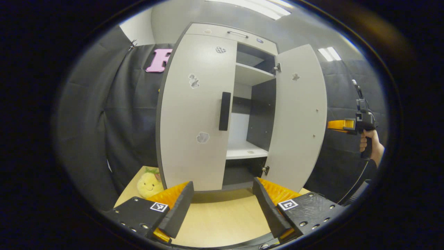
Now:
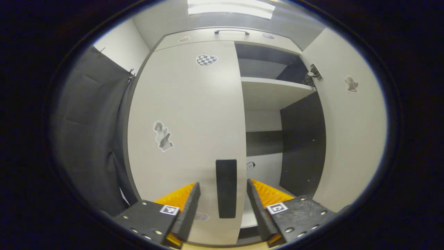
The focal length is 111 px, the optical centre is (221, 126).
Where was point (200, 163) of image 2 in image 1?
[212, 96]
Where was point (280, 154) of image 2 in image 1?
[248, 115]
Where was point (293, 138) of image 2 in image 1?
[258, 104]
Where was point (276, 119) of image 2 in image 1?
[249, 92]
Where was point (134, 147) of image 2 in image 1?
[172, 87]
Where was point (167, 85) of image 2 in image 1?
[198, 59]
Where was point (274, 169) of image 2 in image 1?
[243, 125]
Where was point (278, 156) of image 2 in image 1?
[246, 116]
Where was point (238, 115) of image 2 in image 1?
[231, 79]
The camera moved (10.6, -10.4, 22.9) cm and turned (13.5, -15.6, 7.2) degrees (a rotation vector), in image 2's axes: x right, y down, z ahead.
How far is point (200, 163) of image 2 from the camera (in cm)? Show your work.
In image 1: (212, 96)
Lens distortion: too large to triangulate
Estimated depth: about 18.4 cm
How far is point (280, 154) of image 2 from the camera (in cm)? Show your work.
In image 1: (248, 115)
Lens distortion: too large to triangulate
Estimated depth: about 47.5 cm
